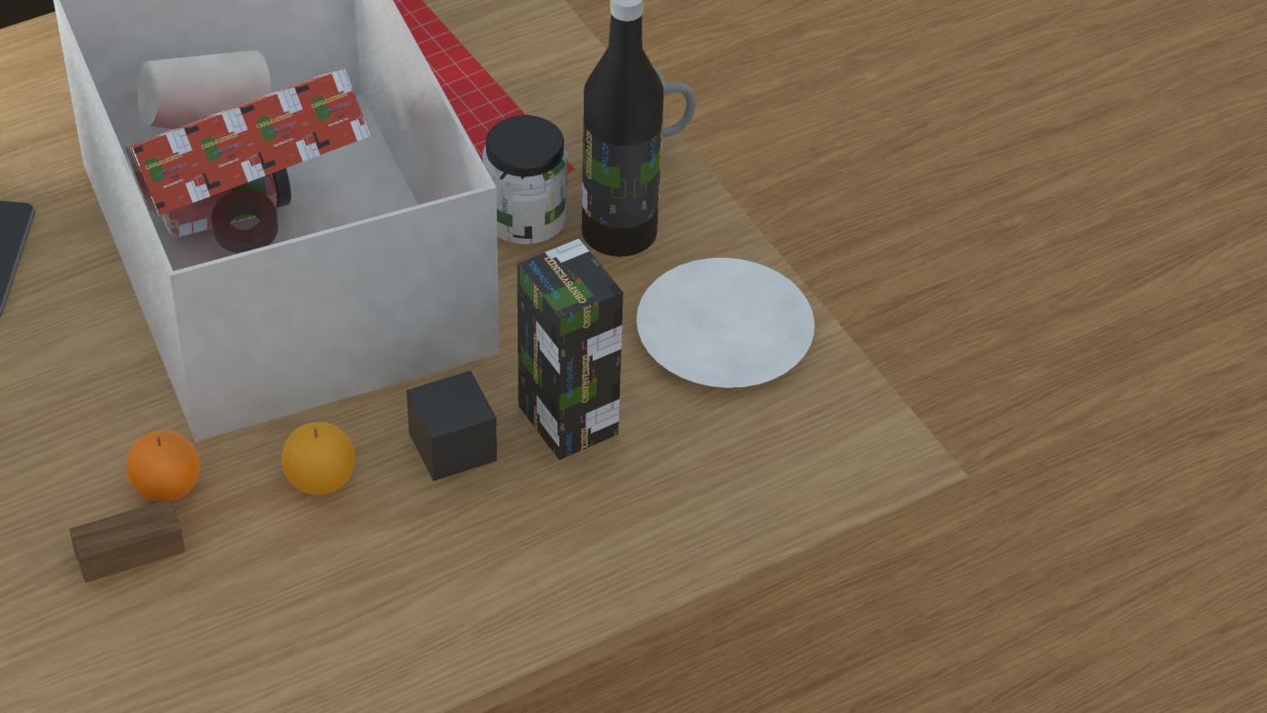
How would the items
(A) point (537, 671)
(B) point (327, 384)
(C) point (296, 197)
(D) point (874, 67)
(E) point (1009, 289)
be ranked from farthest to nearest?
(D) point (874, 67)
(E) point (1009, 289)
(C) point (296, 197)
(B) point (327, 384)
(A) point (537, 671)

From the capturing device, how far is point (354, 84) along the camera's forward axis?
2.664 m

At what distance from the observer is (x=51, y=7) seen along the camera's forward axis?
3.033 m

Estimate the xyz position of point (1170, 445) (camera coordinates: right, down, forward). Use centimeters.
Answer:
(68.7, 11.4, 326.2)

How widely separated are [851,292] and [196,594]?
4.603 ft

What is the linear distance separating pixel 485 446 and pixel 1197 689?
3.596ft

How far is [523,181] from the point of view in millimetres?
2469

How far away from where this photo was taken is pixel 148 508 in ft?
7.405

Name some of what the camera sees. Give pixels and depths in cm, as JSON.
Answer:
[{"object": "bottle", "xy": [622, 141], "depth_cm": 241.6}, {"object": "cube", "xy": [452, 425], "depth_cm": 229.3}]

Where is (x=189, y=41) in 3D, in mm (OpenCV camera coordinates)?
(-441, -314, 2536)

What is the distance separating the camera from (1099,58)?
3768mm

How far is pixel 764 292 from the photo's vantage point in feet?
8.170

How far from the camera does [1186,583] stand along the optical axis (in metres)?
3.113

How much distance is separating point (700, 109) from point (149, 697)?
67.55 inches

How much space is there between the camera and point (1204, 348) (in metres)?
3.378

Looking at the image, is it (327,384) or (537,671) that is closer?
(537,671)

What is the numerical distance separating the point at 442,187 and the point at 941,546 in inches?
38.45

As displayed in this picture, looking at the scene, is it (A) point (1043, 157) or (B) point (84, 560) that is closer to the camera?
(B) point (84, 560)
